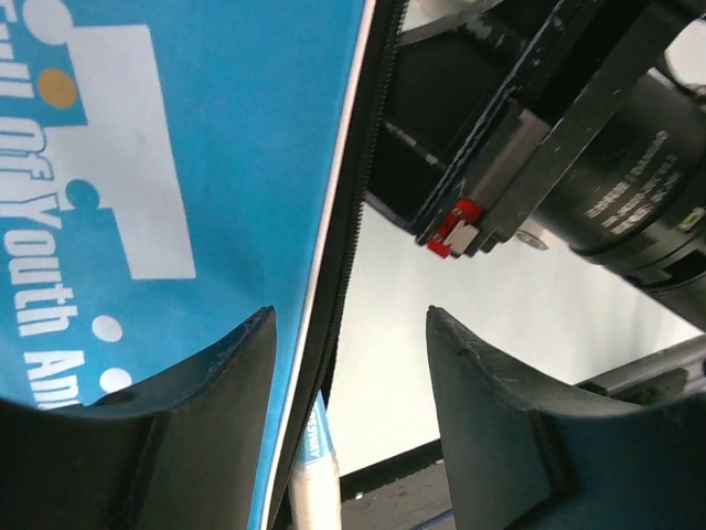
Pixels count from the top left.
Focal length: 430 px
Point (507, 172) has a depth from the camera of 12 centimetres.
Point (223, 50) has a depth from the camera of 13 centimetres.
Point (166, 105) has a depth from the camera of 13 centimetres.
Point (239, 469) has a depth from the camera of 10 centimetres.
Point (73, 63) has a depth from the camera of 12 centimetres.
Point (669, 322) has a depth from the camera of 50 centimetres.
The z-distance from the camera to point (232, 72) is 13 centimetres.
